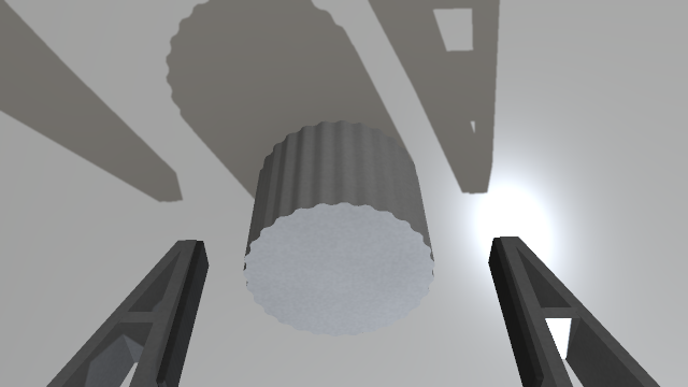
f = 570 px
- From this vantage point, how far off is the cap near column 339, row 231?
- 4.1 in
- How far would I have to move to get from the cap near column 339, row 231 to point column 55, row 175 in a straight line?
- 2.8 in
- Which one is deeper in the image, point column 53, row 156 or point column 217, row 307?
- point column 217, row 307
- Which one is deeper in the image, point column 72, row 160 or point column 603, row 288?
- point column 603, row 288
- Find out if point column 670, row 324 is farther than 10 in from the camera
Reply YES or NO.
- NO
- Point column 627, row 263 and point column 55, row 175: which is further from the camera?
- point column 627, row 263
